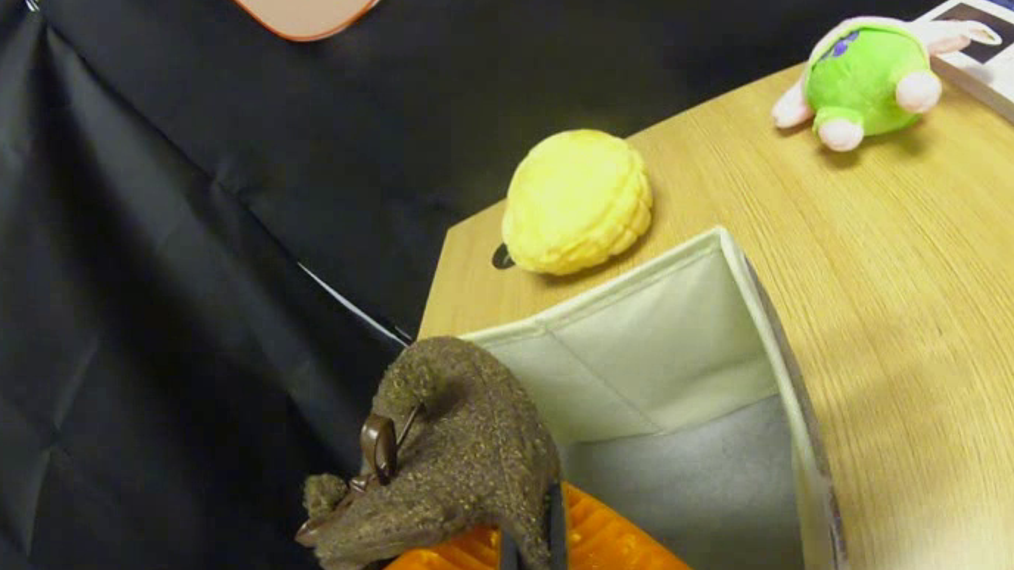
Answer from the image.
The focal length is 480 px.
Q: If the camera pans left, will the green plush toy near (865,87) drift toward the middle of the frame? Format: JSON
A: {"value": "no"}
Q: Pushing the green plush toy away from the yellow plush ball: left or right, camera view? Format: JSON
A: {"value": "right"}
